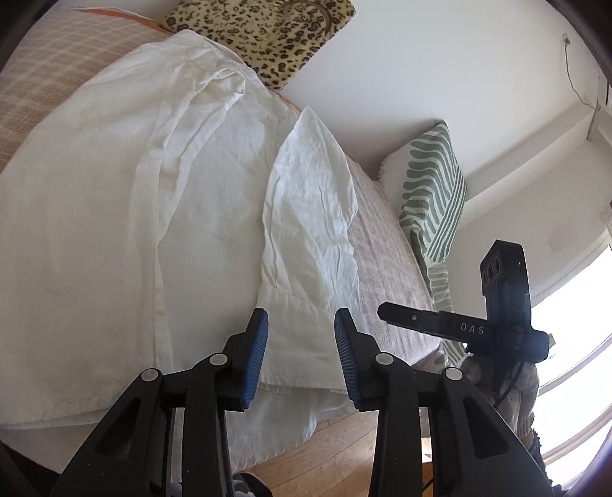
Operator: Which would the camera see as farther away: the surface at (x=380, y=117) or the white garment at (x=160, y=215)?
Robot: The surface at (x=380, y=117)
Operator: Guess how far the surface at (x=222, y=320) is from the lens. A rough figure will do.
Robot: 12 centimetres
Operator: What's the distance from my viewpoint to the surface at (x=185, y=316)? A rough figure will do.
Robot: 10 centimetres
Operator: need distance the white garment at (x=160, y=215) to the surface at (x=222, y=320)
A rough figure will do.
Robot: 7 centimetres
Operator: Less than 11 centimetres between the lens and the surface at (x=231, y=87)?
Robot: No
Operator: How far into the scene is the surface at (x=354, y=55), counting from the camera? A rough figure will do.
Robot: 50 centimetres
